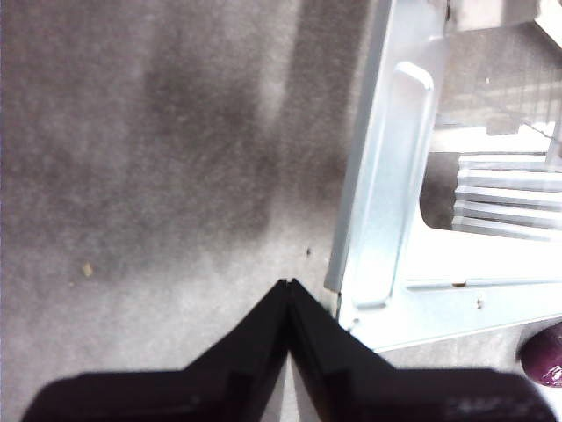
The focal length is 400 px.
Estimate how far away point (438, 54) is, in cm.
11.8
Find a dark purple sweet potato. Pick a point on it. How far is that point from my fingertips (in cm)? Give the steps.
Where the fingertips would meet: at (290, 307), depth ≈ 12.3 cm
Dark purple sweet potato: at (544, 356), depth ≈ 33.1 cm
Forward = object depth - fingertip depth = 33.1 - 12.3 = 20.8 cm
Right of the fingertips ≈ 21.2 cm
Down from the fingertips ≈ 9.0 cm
Distance = √(forward² + right² + down²) = √(20.8² + 21.2² + 9.0²) = 31.0 cm
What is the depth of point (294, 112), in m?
0.150
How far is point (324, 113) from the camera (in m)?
0.159
